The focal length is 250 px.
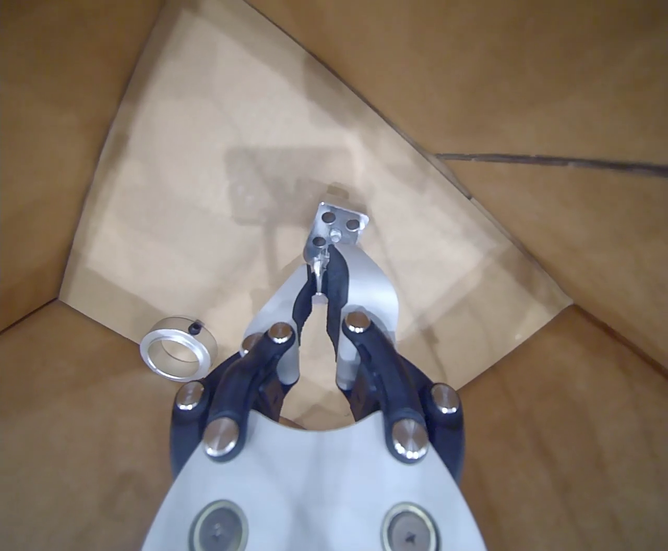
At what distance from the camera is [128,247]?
0.150 m

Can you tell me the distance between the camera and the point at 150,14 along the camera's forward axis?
0.314 feet

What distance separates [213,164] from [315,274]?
0.079 m

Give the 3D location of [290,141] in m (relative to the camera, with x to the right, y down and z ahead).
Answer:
(-0.016, -0.062, 0.125)

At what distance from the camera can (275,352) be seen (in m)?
0.080

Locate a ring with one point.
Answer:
(177, 354)

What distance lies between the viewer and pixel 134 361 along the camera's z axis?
0.171 metres

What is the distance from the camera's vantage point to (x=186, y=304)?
16.6 centimetres

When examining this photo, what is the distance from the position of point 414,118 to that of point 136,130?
0.441ft

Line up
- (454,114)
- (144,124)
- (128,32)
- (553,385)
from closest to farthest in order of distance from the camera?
(454,114) → (128,32) → (144,124) → (553,385)

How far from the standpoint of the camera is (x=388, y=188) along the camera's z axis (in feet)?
0.435

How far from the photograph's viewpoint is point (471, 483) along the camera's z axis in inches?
5.88

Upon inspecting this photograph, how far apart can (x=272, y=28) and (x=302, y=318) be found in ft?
0.418

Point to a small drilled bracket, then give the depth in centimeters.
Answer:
(342, 224), 12.9 centimeters

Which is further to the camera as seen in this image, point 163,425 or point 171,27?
point 163,425

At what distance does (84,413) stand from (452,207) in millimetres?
238

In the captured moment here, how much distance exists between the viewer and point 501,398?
16.7 centimetres

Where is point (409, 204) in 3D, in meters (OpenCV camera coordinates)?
(0.047, -0.033, 0.136)

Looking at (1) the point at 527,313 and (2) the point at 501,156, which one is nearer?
(2) the point at 501,156
